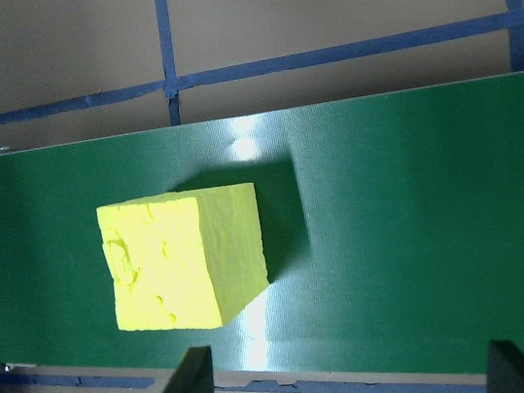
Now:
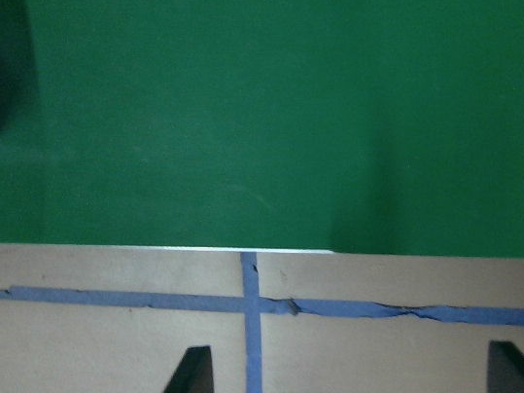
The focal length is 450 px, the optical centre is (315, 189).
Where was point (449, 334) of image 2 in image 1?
out of view
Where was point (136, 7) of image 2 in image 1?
[498, 156]
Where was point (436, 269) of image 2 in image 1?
out of view
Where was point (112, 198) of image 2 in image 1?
[482, 328]
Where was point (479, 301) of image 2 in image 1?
out of view
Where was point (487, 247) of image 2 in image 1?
out of view
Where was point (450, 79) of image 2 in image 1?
out of view
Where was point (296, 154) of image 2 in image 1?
out of view
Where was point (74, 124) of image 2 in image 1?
[437, 262]
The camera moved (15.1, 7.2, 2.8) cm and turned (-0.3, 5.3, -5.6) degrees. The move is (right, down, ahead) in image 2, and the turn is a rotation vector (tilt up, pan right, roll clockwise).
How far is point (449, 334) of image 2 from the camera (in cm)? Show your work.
Match in image 1: out of view, so can't triangulate
Depth ≈ 25.6 cm
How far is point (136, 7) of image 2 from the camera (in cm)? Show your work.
Match in image 1: (498, 156)
Lens distortion: small
With the camera's turn undone = (498, 156) rotated by (0.3, -5.3, 5.6) degrees = (454, 170)
Parallax in x = 454 − 136 = 318 px
Pixels from centre = 454 − 315 = 139 px
Depth = (focal length × move right − pixels from centre × move ahead) ÷ parallax = (450 × 15.1 − 139 × 2.8) ÷ 318 = (6795 − 389.2) ÷ 318 = 6405.8 ÷ 318 = 20.1 cm
